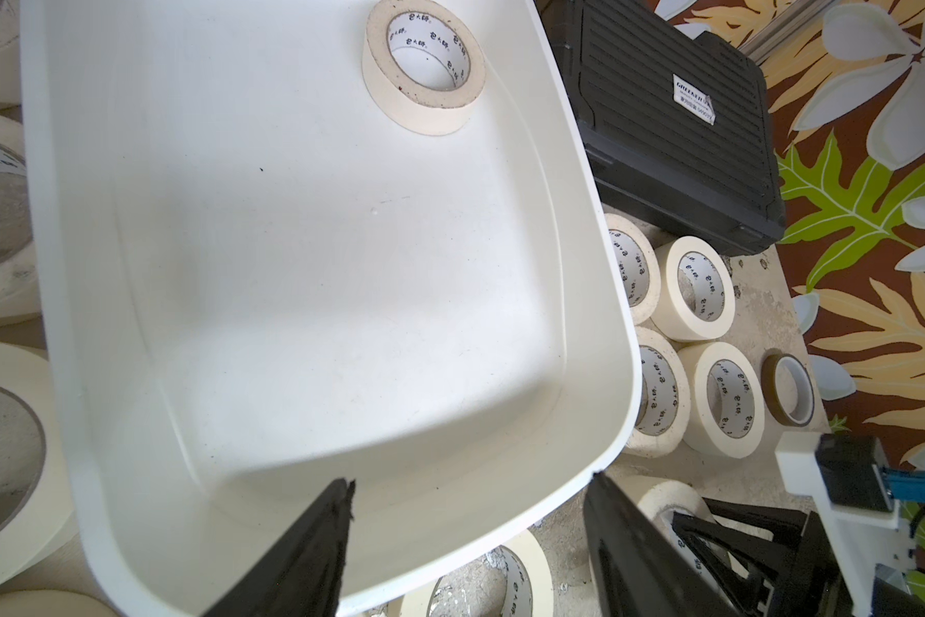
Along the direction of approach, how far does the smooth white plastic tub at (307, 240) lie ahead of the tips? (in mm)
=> 206
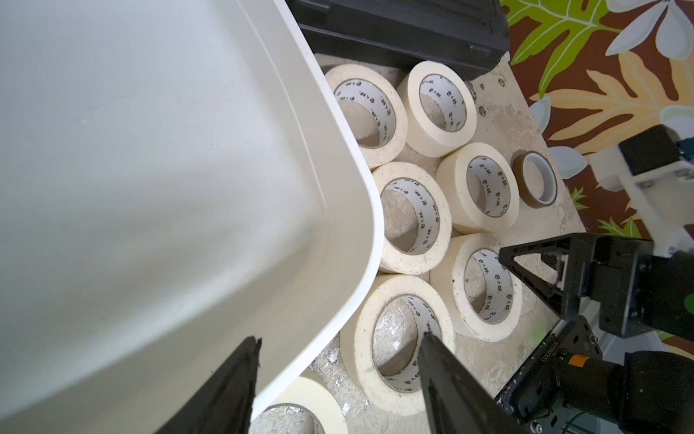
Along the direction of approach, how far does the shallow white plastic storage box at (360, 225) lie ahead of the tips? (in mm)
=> 109
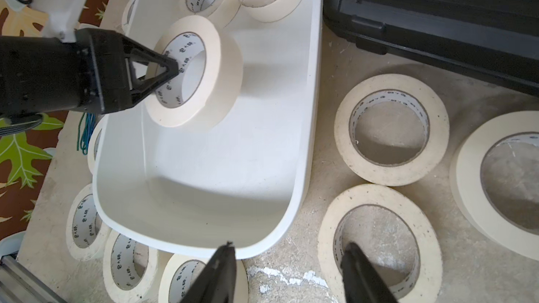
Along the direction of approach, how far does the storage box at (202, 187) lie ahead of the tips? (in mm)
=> 231
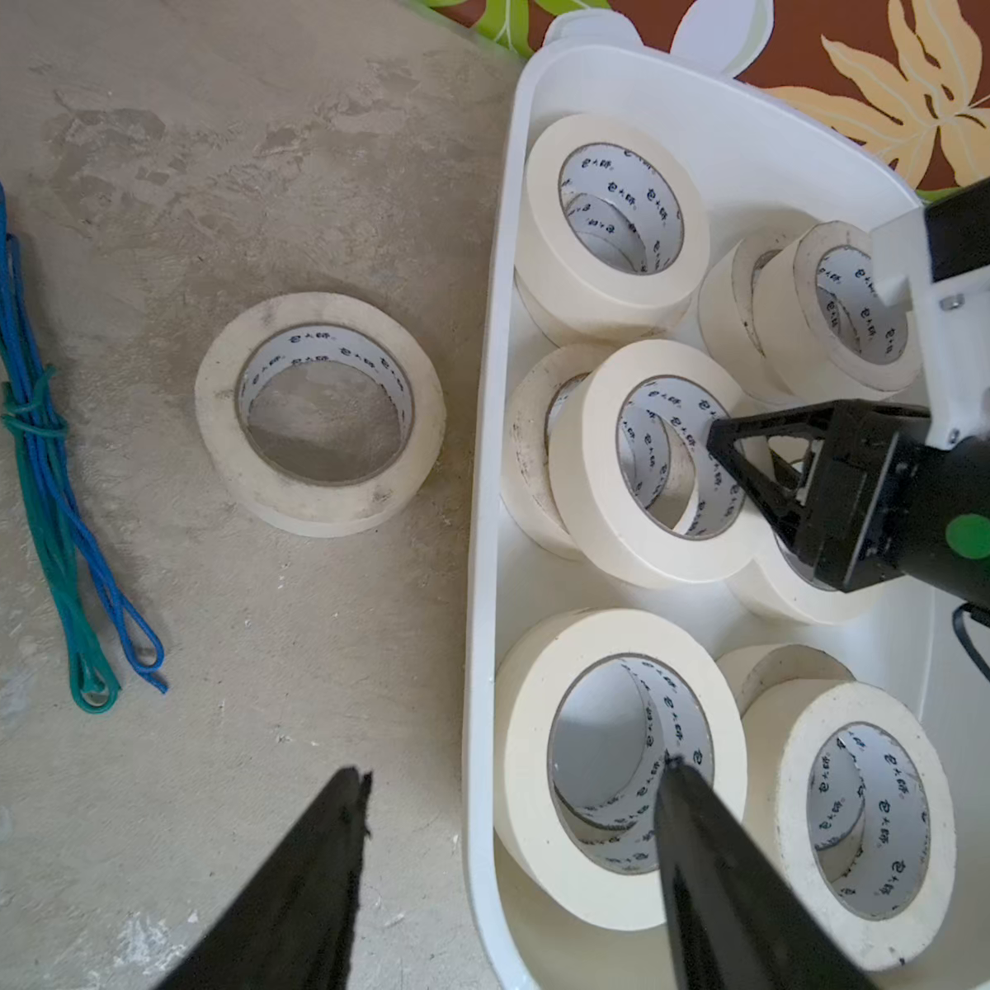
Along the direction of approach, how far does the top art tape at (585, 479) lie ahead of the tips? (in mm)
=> 165
